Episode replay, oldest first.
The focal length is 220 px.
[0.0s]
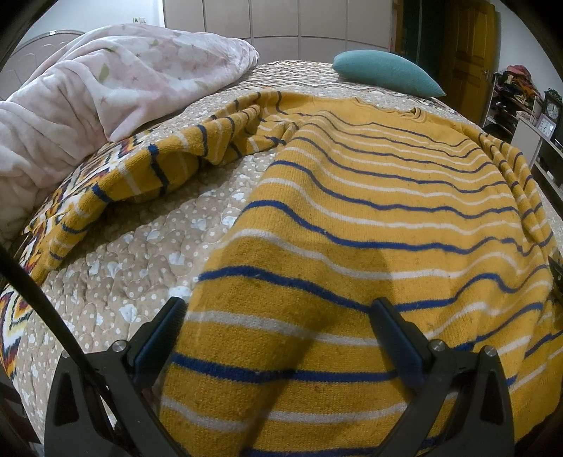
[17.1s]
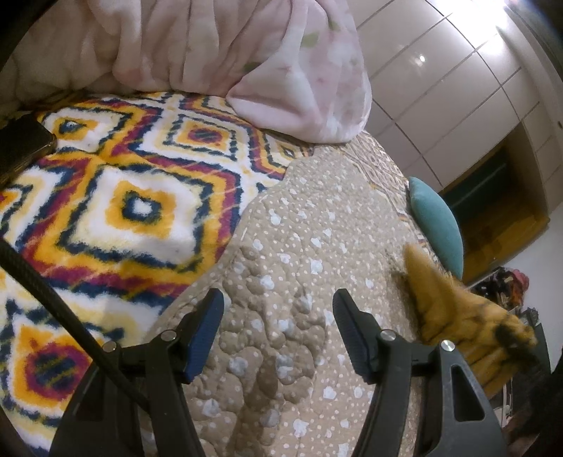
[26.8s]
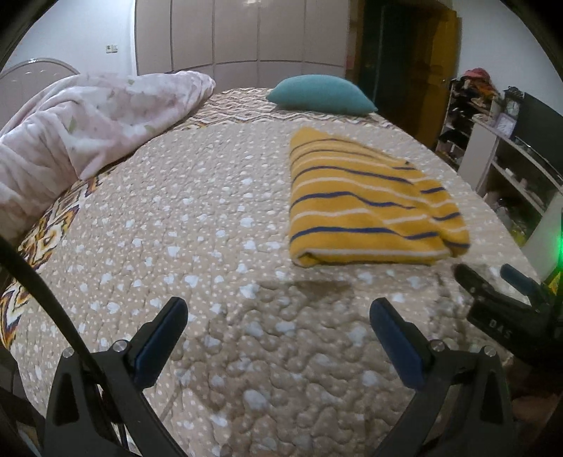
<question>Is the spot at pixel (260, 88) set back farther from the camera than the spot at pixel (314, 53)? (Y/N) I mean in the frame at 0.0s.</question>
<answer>N</answer>
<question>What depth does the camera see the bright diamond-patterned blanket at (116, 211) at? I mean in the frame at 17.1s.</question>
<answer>approximately 11.2 cm</answer>
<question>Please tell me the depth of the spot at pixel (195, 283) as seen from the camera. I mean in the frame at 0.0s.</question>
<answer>approximately 11.7 cm</answer>
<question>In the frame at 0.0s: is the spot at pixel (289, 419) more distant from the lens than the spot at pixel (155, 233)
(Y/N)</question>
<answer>N</answer>
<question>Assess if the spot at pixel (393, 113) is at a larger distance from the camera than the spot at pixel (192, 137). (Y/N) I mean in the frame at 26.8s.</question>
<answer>Y</answer>
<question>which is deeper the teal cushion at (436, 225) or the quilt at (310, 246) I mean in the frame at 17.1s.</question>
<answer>the teal cushion</answer>
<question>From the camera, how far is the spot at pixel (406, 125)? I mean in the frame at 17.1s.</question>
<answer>approximately 155.8 cm</answer>
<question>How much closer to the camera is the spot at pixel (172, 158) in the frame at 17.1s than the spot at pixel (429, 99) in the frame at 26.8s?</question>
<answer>161.8 cm</answer>
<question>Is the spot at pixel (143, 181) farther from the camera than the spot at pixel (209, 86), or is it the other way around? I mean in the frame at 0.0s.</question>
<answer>the spot at pixel (209, 86)</answer>
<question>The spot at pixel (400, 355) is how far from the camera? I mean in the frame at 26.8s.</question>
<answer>approximately 6.7 cm</answer>
